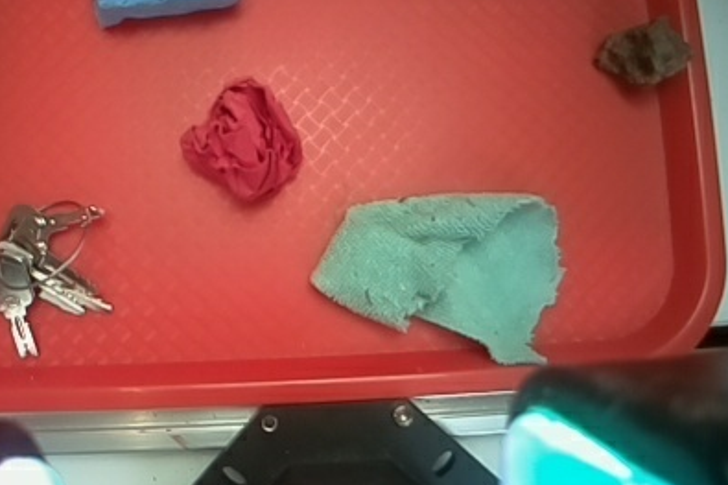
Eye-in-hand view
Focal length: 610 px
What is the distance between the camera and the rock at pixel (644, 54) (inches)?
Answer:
11.2 in
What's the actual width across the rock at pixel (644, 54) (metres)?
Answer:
0.041 m
